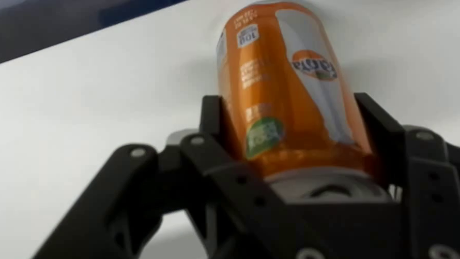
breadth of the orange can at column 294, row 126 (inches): 2
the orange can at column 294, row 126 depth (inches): 5
